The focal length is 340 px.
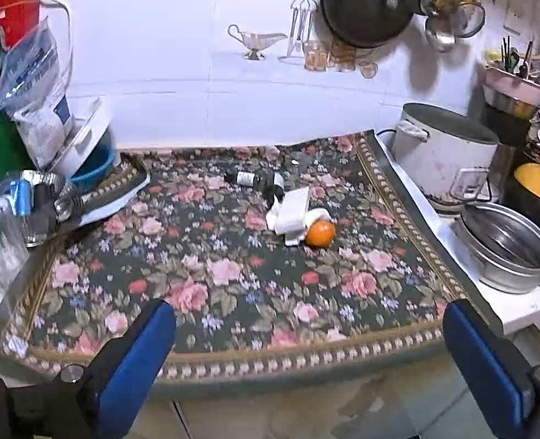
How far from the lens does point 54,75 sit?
1.656 feet

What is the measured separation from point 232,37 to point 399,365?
657mm

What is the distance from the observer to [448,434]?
2.297 feet

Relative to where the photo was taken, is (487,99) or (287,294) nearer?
(287,294)

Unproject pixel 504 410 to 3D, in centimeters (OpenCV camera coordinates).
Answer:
(5.5, 4.7, 5.8)

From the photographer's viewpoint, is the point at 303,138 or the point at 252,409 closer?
the point at 252,409

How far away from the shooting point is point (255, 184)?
2.239 feet

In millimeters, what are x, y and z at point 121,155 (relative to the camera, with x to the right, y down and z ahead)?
(-338, -139, 708)

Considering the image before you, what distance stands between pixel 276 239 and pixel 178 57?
0.423 meters

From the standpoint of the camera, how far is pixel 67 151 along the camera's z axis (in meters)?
0.521

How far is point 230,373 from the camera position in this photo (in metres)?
0.353

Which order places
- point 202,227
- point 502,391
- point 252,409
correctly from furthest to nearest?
1. point 202,227
2. point 252,409
3. point 502,391

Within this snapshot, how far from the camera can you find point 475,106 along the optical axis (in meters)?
0.801

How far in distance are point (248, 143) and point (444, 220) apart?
47.3 centimetres

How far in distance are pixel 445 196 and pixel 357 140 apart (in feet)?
0.852

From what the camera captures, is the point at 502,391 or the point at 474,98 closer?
the point at 502,391

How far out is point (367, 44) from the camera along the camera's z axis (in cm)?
63.7

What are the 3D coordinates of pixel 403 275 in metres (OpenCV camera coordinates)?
(0.211, 0.091, 0.508)

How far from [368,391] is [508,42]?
2.526 feet

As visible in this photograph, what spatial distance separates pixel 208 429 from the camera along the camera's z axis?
47.2 cm

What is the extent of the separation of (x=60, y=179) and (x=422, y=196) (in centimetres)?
70.9

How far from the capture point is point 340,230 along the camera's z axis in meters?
0.596

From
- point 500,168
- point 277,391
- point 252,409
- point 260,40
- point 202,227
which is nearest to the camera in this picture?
point 277,391
